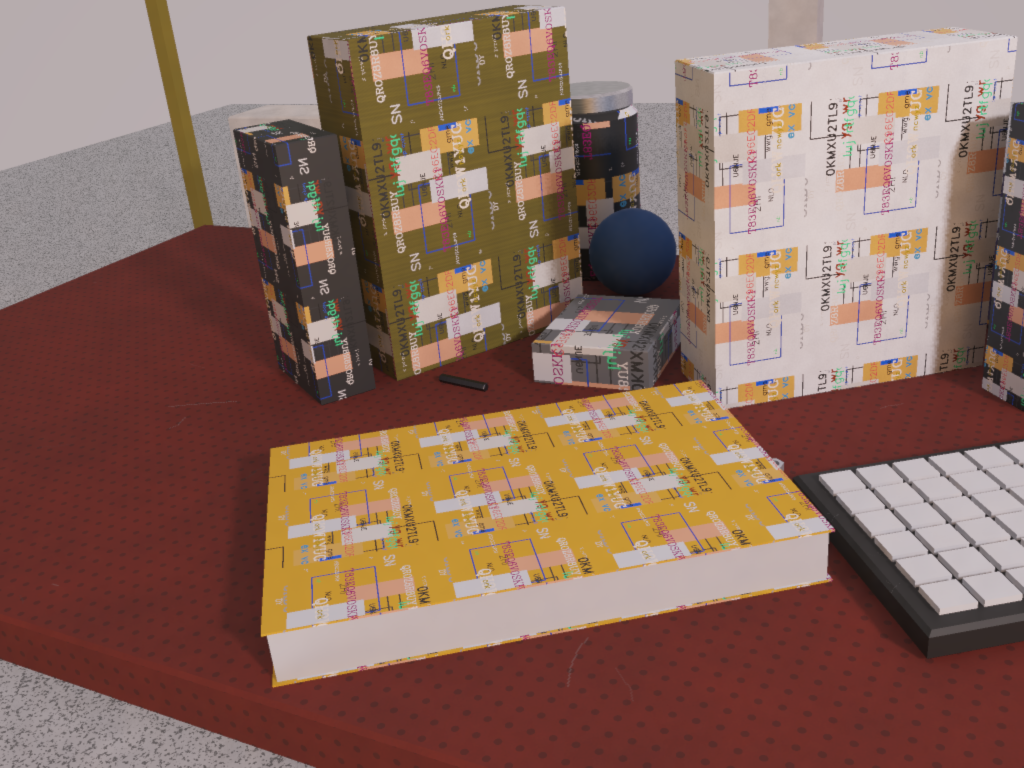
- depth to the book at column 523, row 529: 0.472 m
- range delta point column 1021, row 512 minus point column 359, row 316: -0.203 m
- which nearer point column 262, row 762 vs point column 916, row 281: Point column 916, row 281
